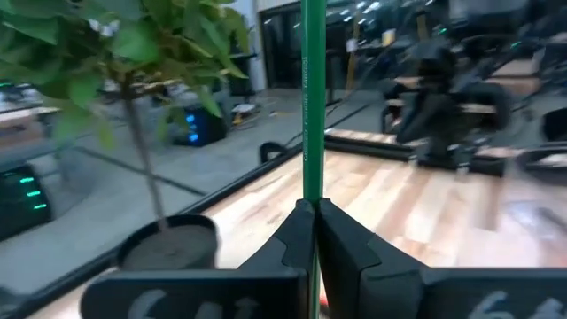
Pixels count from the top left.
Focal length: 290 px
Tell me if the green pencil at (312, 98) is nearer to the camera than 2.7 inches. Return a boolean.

false

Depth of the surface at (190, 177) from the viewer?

The surface at (190, 177) appears at a camera distance of 111.8 inches.

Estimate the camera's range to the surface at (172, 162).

Seen from the camera, the surface at (172, 162) lies at a depth of 127.9 inches.

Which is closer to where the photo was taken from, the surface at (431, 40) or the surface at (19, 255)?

Between the surface at (431, 40) and the surface at (19, 255), the lens is nearest to the surface at (431, 40).

